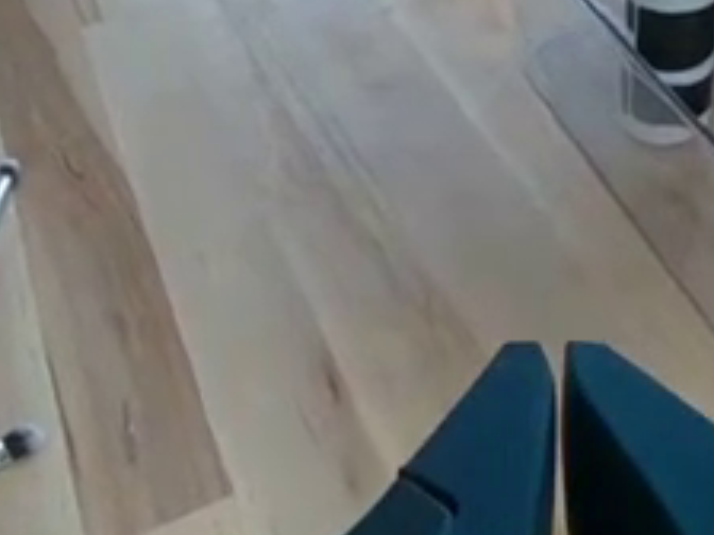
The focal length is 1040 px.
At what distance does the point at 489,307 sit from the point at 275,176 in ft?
0.360

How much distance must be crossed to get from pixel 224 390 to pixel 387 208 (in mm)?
94

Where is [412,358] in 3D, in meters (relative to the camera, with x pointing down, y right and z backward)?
(0.030, 0.019, -0.339)

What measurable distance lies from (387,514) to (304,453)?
25.8 cm

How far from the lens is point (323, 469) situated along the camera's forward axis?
1.037 feet

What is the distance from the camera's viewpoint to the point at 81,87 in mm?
466

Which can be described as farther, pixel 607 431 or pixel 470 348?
pixel 470 348

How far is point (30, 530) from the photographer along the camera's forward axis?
0.319m

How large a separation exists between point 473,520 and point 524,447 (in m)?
0.012

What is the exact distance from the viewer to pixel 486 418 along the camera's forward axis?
8.2 centimetres

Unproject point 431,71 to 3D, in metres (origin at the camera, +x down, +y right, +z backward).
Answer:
(-0.085, 0.033, -0.440)

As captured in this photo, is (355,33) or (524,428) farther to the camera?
(355,33)

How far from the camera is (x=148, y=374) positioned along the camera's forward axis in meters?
0.351

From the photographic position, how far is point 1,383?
359mm

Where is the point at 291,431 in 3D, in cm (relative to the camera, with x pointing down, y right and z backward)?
(5.1, -1.9, -32.7)

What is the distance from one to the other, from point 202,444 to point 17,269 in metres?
0.115

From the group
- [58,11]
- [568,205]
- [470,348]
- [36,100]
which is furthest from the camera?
[58,11]

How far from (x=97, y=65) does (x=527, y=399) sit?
1.399 feet

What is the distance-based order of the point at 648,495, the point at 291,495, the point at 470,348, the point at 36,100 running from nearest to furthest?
the point at 648,495
the point at 291,495
the point at 470,348
the point at 36,100

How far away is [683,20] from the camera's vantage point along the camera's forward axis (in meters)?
0.345

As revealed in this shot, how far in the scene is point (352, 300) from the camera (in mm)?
360

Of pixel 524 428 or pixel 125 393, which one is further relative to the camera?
pixel 125 393

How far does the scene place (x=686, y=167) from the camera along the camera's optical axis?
378mm
